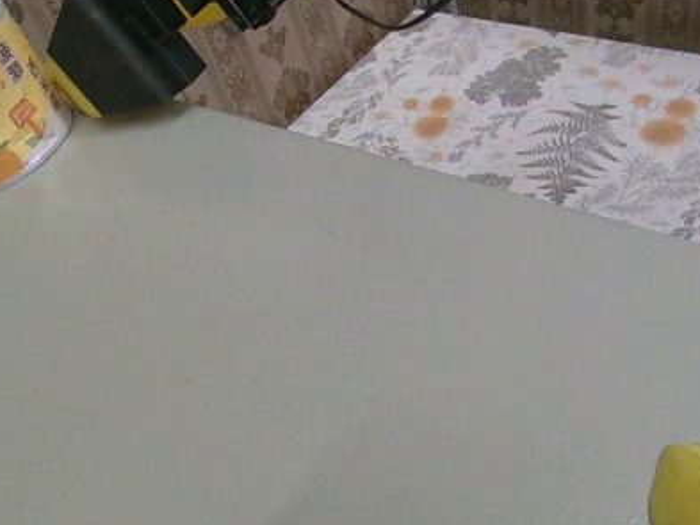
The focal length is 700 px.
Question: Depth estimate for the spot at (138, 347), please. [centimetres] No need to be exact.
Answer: 21 cm

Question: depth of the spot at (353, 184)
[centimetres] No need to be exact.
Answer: 24 cm

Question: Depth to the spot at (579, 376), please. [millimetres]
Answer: 174 mm

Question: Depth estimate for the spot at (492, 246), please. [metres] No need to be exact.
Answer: 0.21 m

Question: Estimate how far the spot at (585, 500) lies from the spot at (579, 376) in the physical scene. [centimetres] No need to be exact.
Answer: 3 cm

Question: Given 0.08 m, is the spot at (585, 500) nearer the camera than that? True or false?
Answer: false

